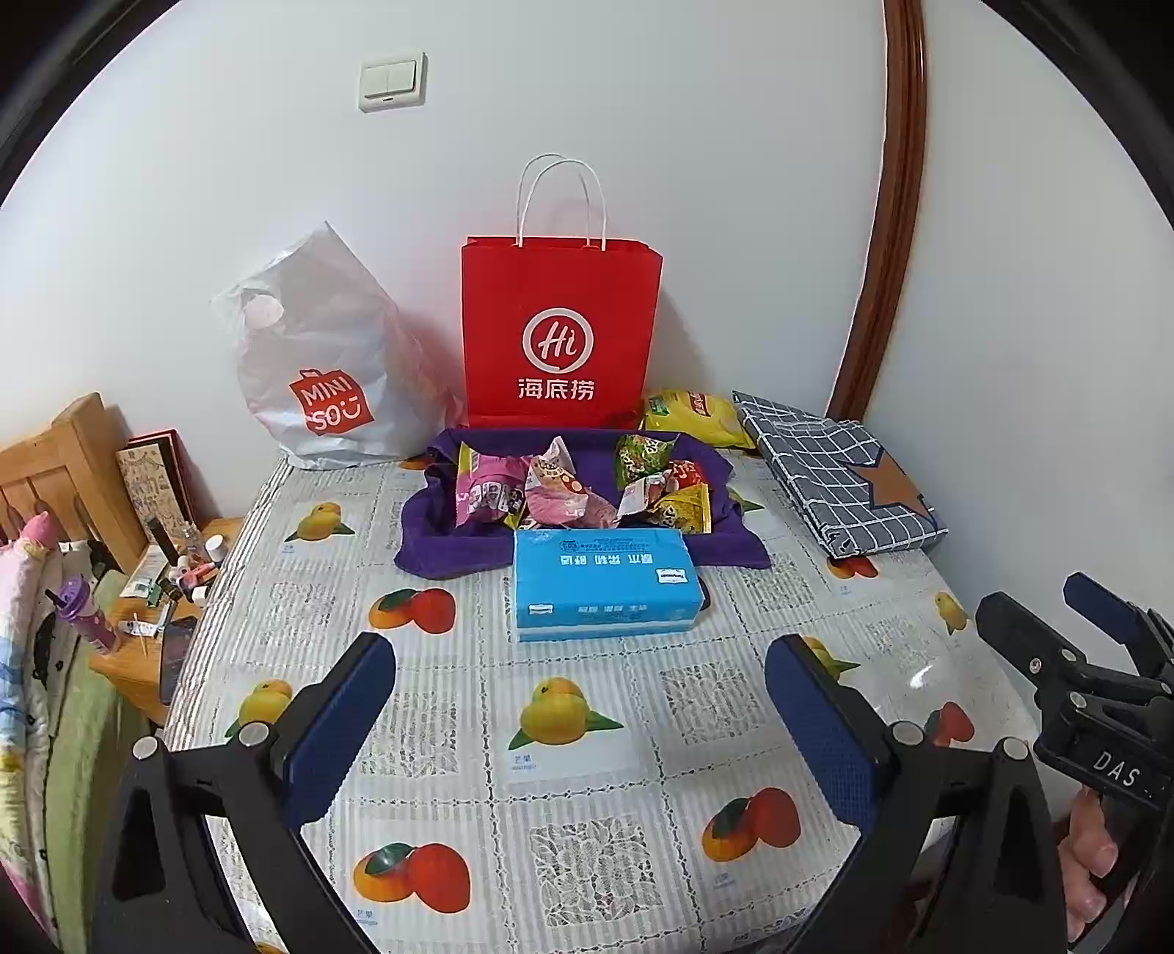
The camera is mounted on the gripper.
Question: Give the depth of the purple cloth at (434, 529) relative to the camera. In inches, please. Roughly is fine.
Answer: 17 inches

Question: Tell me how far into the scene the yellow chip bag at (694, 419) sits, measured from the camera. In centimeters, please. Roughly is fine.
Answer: 63 centimeters

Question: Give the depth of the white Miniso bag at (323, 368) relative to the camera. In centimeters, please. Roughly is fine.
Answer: 43 centimeters

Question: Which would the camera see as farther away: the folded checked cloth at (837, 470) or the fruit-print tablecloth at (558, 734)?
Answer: the folded checked cloth

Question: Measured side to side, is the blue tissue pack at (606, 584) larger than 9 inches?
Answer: no

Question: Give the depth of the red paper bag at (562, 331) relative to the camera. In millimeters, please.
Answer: 501 millimeters

